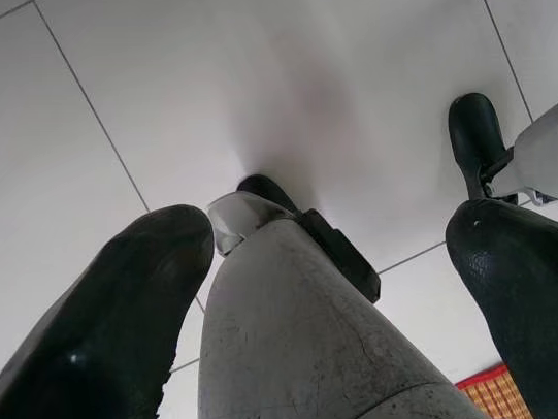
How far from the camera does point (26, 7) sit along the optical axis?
602mm

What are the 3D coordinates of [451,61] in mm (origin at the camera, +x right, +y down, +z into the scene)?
(253, -216, 593)

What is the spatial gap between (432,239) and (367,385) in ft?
1.907

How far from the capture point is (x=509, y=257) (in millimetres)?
76

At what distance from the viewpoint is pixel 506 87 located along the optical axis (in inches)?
23.48

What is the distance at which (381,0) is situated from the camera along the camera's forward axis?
58.3 centimetres

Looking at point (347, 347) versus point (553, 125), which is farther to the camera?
point (553, 125)

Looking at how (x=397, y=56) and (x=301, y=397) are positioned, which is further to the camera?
(x=397, y=56)

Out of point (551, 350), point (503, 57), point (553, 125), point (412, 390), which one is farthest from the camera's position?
point (503, 57)

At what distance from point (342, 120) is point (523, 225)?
55.2 cm

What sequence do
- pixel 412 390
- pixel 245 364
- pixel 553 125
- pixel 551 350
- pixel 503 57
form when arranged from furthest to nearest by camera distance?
1. pixel 503 57
2. pixel 553 125
3. pixel 245 364
4. pixel 412 390
5. pixel 551 350

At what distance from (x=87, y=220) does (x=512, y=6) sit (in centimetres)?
70.1

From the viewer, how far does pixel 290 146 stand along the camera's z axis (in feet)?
2.026

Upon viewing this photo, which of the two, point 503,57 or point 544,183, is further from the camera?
point 503,57

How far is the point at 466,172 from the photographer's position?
60.2 cm

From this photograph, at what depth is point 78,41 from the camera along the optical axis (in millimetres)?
604

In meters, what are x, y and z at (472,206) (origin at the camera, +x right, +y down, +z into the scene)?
(0.044, -0.001, 0.093)

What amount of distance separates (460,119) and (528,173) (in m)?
0.215

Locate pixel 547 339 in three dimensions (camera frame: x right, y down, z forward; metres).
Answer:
(0.044, 0.021, 0.066)

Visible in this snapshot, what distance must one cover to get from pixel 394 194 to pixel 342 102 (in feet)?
0.520

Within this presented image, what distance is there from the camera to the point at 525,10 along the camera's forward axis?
1.905 feet

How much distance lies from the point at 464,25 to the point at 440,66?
67 mm

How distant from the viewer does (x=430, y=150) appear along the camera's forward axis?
0.616m
